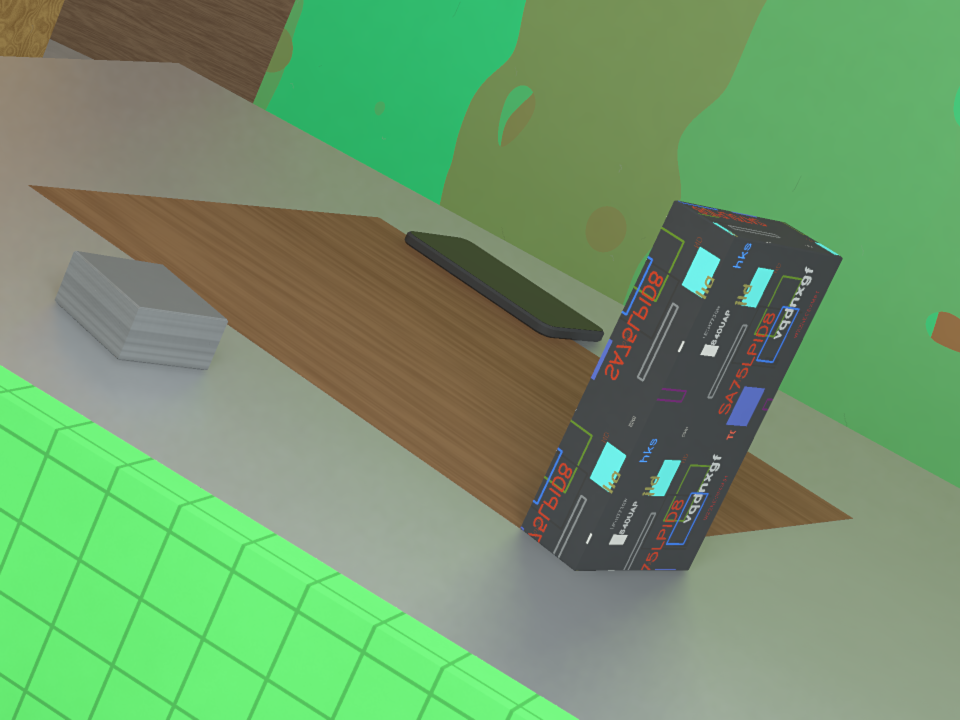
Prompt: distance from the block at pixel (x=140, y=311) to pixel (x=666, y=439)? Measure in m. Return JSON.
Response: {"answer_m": 0.27}

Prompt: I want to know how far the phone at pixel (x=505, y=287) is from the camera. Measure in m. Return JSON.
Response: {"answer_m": 1.60}

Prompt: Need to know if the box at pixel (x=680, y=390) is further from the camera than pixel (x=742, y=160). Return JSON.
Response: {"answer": false}

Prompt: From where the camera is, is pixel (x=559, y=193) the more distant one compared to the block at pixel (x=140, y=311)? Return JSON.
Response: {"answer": true}

